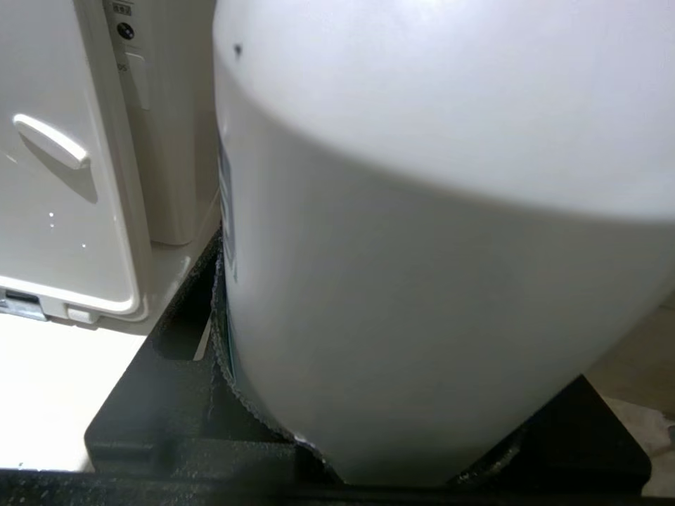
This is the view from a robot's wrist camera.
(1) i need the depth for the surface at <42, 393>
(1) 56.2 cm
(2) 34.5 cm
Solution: 2
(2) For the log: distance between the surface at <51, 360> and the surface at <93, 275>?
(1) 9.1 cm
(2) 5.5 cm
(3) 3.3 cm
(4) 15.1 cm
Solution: 1
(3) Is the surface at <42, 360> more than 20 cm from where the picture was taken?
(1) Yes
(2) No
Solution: 1
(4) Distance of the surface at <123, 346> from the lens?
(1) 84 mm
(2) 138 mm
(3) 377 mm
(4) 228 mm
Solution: 3
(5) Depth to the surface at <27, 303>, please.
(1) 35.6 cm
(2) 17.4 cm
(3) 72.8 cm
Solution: 1
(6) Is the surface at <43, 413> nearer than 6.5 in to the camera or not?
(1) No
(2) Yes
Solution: 1
